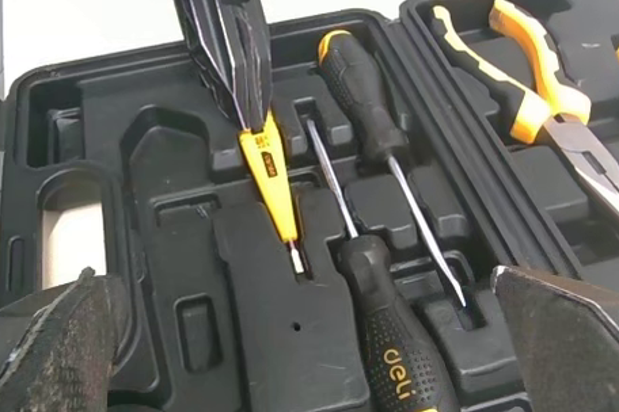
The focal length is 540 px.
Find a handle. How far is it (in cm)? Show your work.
Position in the image: (409, 380)
Opposite edges: (368, 369), (433, 342)
Apparent span = √((433 − 368)² + (369 − 342)²) = 70 px
Actual span ≈ 2.4 cm
Depth = focal length × actual span ÷ apparent span = 540 × 2.4 ÷ 70 = 18.5 cm
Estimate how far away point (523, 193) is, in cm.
20.6
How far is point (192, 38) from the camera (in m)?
0.231
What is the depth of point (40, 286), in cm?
19.8
